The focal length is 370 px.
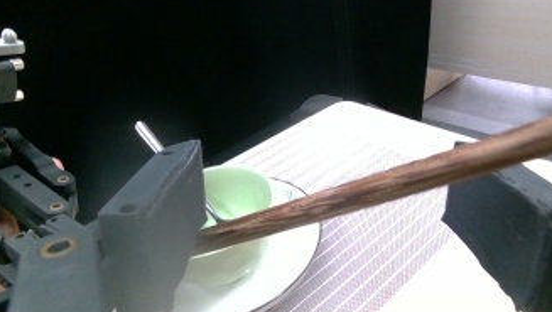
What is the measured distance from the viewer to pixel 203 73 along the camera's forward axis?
1.402 meters

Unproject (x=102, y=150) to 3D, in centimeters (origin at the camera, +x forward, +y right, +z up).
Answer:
(125.6, -58.1, 1.8)

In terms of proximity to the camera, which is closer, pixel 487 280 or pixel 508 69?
pixel 487 280

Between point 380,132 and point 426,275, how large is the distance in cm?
24.8

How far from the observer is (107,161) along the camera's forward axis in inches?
50.28

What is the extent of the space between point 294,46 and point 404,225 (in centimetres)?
141.3

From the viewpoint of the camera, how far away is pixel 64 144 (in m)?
1.176

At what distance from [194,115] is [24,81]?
55.5 centimetres

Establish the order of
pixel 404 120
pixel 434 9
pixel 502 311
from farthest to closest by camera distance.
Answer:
pixel 434 9, pixel 404 120, pixel 502 311

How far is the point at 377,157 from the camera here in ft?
1.524

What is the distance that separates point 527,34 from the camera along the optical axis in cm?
127.5

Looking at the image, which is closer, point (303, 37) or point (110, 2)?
point (110, 2)

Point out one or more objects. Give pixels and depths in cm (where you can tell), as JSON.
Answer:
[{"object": "small green cup", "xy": [242, 191], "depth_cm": 37.4}, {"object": "chopstick", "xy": [434, 169]}]

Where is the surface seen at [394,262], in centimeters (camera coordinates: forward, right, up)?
(32.6, 10.6, -9.5)

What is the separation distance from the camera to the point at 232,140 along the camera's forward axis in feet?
5.254

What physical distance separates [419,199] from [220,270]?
21.9cm

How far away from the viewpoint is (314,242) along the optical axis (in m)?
0.328

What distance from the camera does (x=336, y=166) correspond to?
467 mm
